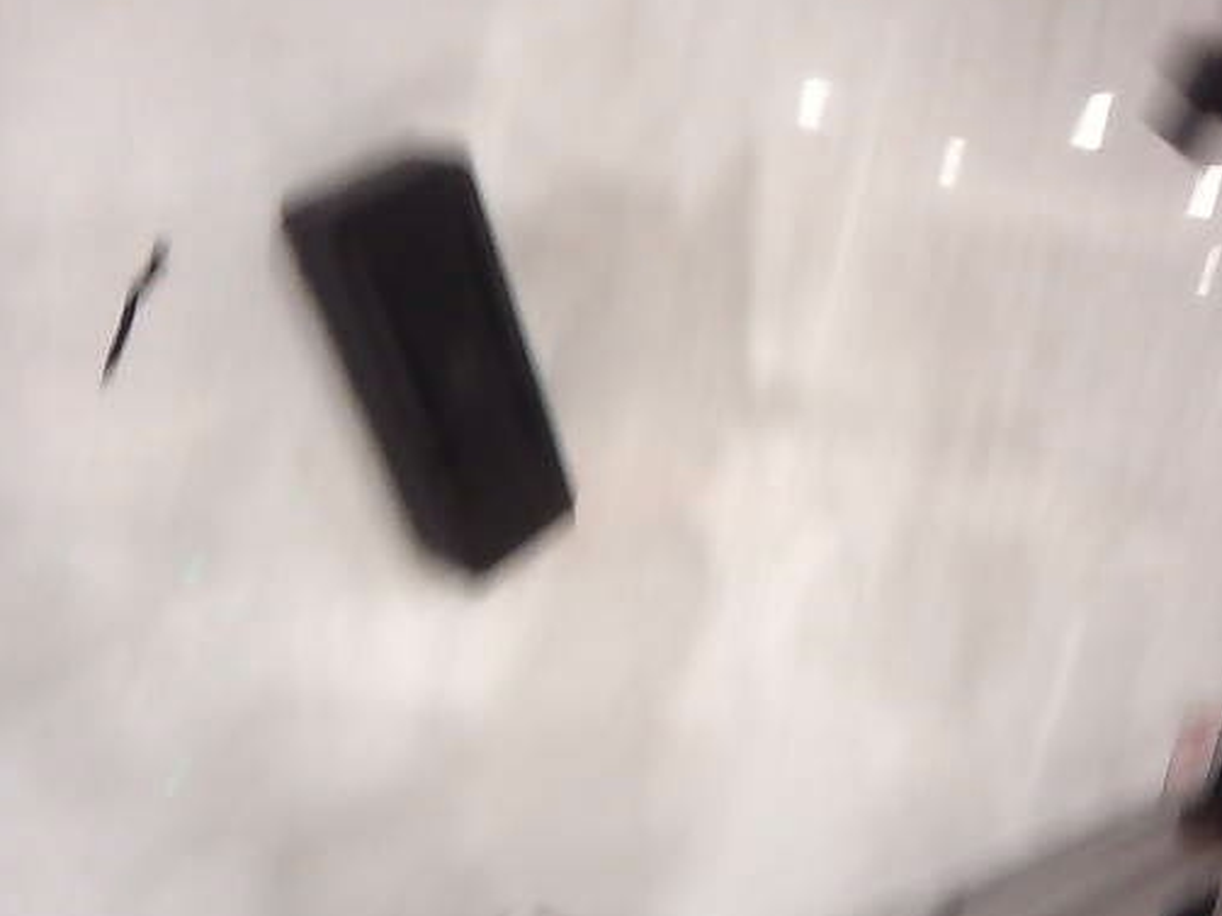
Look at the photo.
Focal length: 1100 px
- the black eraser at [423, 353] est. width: 54 millimeters
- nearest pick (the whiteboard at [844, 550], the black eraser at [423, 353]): The black eraser
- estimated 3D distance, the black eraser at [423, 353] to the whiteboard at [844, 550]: 273 millimeters
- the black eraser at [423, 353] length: 126 millimeters
